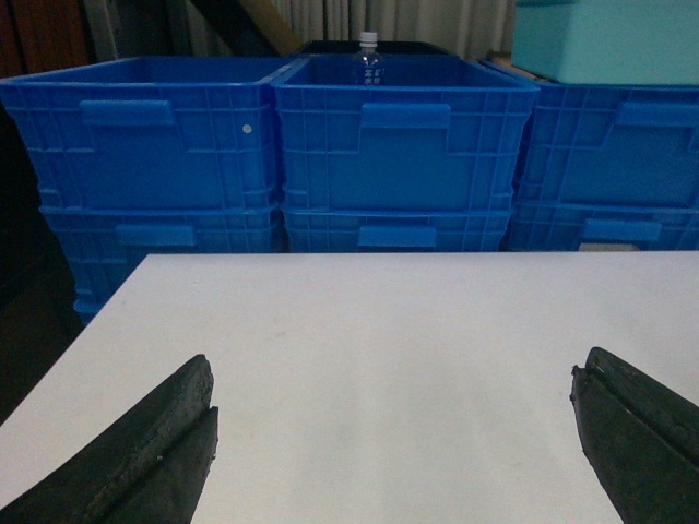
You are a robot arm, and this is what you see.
[INFO] est. distance the surface at <611, 418> to the surface at <509, 336>: 0.375 meters
[INFO] distance the surface at <488, 249> to the surface at <72, 472>: 0.599 meters
[INFO] the surface at <118, 320>–the surface at <391, 329> distance: 0.288 meters
[INFO] camera-to-surface at <611, 418> distance: 0.091 meters
